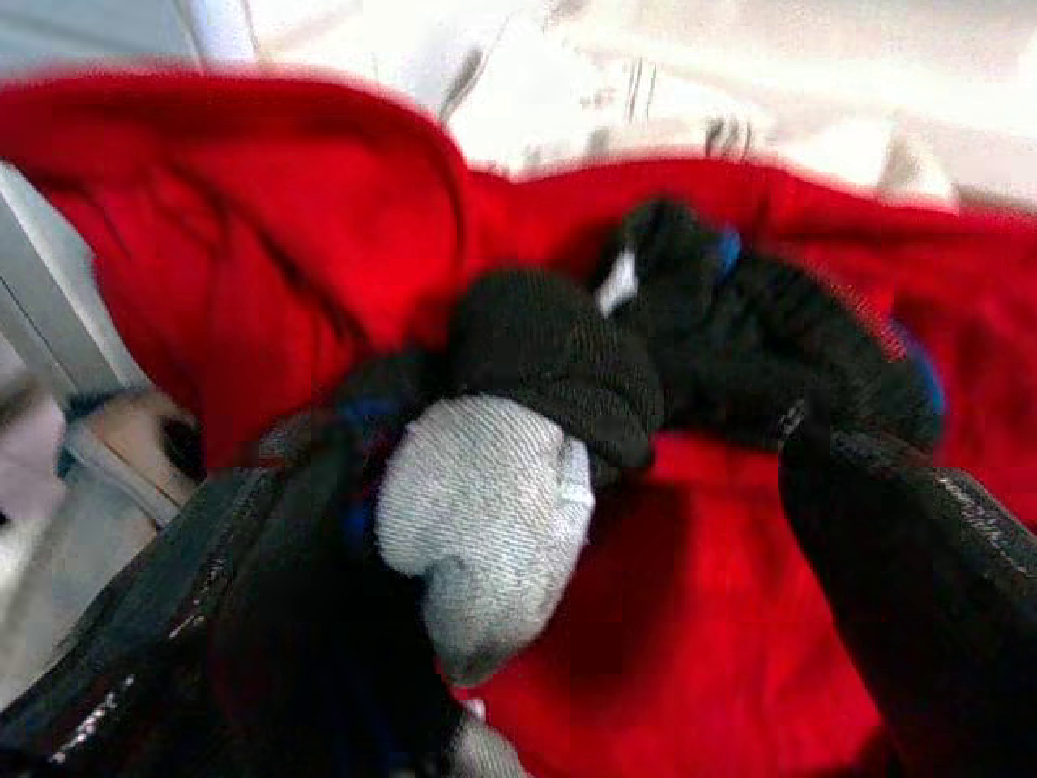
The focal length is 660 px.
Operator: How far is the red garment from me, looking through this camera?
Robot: 135 mm
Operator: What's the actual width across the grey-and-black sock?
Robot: 28 mm
